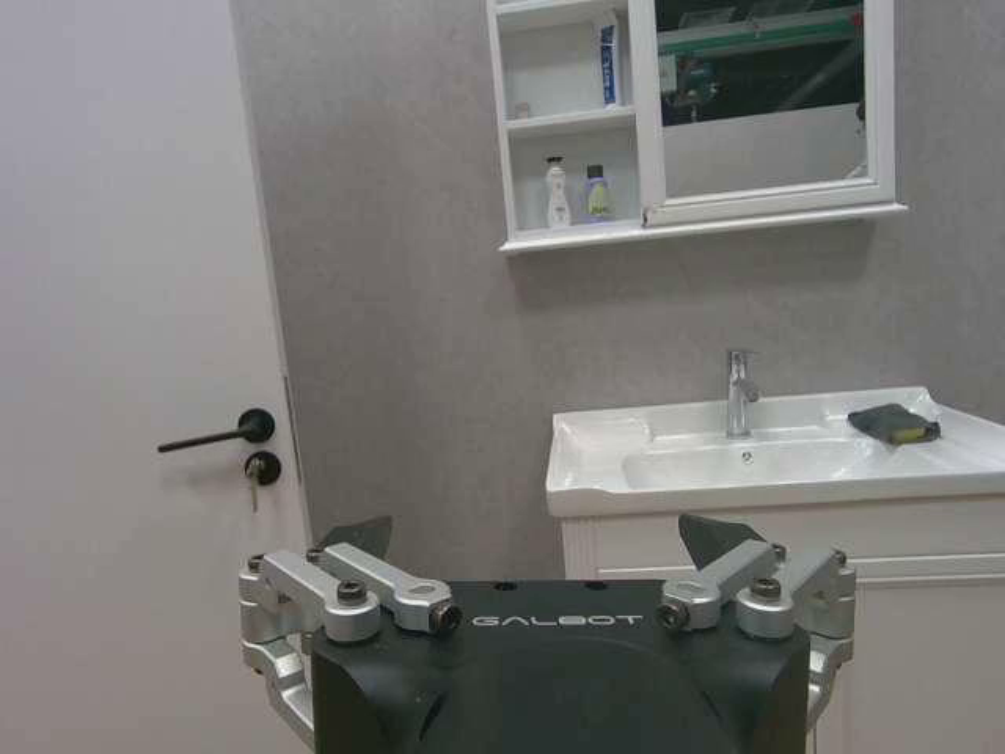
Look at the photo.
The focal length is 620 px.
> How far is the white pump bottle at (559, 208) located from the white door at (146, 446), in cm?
86.6 cm
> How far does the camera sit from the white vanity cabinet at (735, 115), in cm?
118.9 cm
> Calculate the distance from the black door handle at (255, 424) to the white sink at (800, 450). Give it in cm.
101.9 cm
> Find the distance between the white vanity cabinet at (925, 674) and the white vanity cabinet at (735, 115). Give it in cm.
103.3 cm
